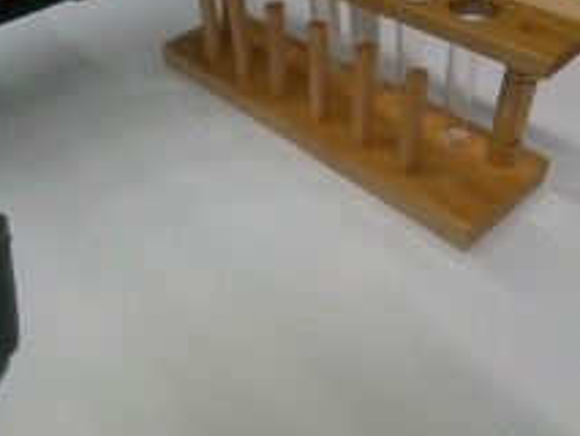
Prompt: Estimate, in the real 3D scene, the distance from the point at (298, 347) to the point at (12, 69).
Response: 30.3 cm

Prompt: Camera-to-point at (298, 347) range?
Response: 24.6 cm

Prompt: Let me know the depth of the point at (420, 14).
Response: 26.6 cm

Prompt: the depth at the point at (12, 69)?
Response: 40.6 cm

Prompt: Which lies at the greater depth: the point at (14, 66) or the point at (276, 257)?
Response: the point at (14, 66)

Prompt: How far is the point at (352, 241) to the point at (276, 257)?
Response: 3.7 cm

